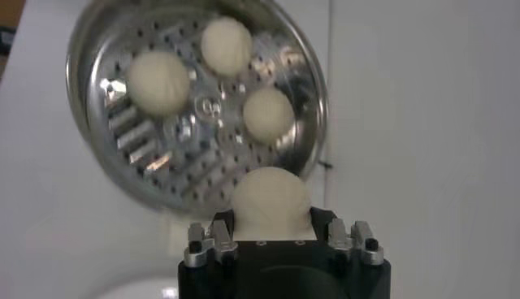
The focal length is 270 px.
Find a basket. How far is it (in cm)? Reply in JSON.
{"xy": [195, 175], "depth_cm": 34.8}
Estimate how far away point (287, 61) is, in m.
0.380
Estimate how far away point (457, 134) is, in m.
0.380
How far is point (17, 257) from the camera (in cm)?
37.0
